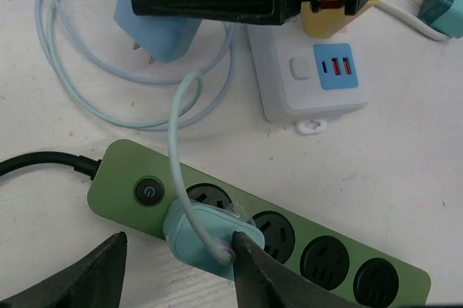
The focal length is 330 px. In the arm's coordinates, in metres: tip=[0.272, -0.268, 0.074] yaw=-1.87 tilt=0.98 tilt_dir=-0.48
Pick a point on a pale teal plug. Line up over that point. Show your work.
Pale teal plug: pixel (205, 235)
Going straight down, the gripper lands at: (179, 237)
Gap right in the picture ≈ 0.007 m
Gap up in the picture ≈ 0.002 m
Picture right, in the arm's axes = (cos(yaw), sin(yaw)) = (cos(-1.87), sin(-1.87)) = (-0.295, -0.956)
Picture up, in the arm's axes = (-sin(yaw), cos(yaw)) = (0.956, -0.295)
Move = gap right * picture right + gap up * picture up = 0.007 * (-0.295, -0.956) + 0.002 * (0.956, -0.295) = (0.000, -0.007) m
Target = tip + move = (0.272, -0.268) + (0.000, -0.007) = (0.272, -0.275) m
Length of the move = sqrt(0.000^2 + (-0.007)^2) = 0.007 m
Lined up already (within 0.02 m)? 0.007 < 0.02, so yes
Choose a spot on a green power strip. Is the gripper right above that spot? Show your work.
Green power strip: pixel (294, 244)
Going straight down, the gripper lands at: (179, 237)
Gap right in the picture ≈ 0.084 m
Gap up in the picture ≈ -0.007 m
Picture right, in the arm's axes = (cos(yaw), sin(yaw)) = (cos(-1.87), sin(-1.87)) = (-0.295, -0.956)
Picture up, in the arm's axes = (-sin(yaw), cos(yaw)) = (0.956, -0.295)
Move = gap right * picture right + gap up * picture up = 0.084 * (-0.295, -0.956) + (-0.007) * (0.956, -0.295) = (-0.031, -0.078) m
Target = tip + move = (0.272, -0.268) + (-0.031, -0.078) = (0.241, -0.346) m
Length of the move = sqrt((-0.031)^2 + (-0.078)^2) = 0.084 m
Lined up (within 0.02 m)? 0.084 >= 0.02, so no
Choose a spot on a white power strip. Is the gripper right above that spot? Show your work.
White power strip: pixel (311, 71)
Going straight down, the gripper lands at: (179, 237)
Gap right in the picture ≈ 0.101 m
Gap up in the picture ≈ 0.111 m
Picture right, in the arm's axes = (cos(yaw), sin(yaw)) = (cos(-1.87), sin(-1.87)) = (-0.295, -0.956)
Picture up, in the arm's axes = (-sin(yaw), cos(yaw)) = (0.956, -0.295)
Move = gap right * picture right + gap up * picture up = 0.101 * (-0.295, -0.956) + 0.111 * (0.956, -0.295) = (0.076, -0.129) m
Target = tip + move = (0.272, -0.268) + (0.076, -0.129) = (0.348, -0.397) m
Length of the move = sqrt(0.076^2 + (-0.129)^2) = 0.150 m
Lined up (within 0.02 m)? 0.150 >= 0.02, so no
